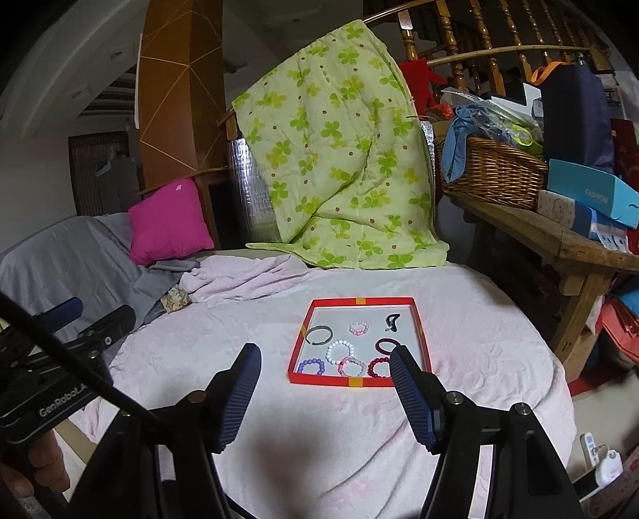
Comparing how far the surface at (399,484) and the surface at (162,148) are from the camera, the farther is the surface at (162,148).
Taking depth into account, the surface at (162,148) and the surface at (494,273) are 1754mm apart.
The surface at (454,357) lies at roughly 437mm from the camera.
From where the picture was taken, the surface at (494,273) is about 1000mm away.
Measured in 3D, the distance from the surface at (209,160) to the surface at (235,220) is 373mm.
